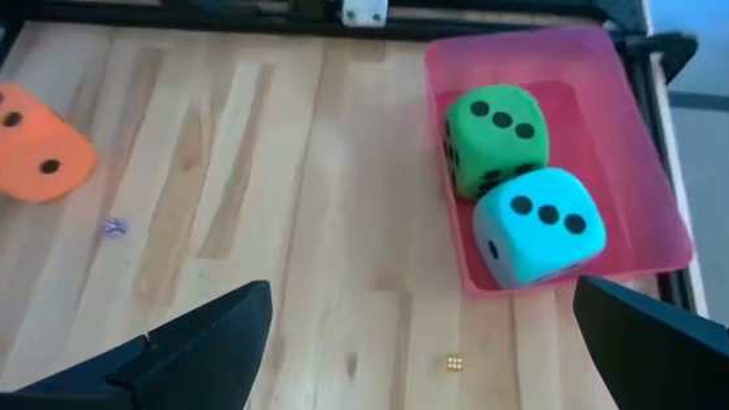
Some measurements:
TCP delta to the pink tray at (x=560, y=62) (m) = right: 0.172, up: 0.066, forward: 0.399
forward fingertip travel left to the tiny purple die at (x=115, y=225) (m) = 0.285
the orange die at (x=38, y=154) from gripper fingertips (m) = 0.436
the tiny purple die at (x=115, y=225) left-right relation to gripper = left
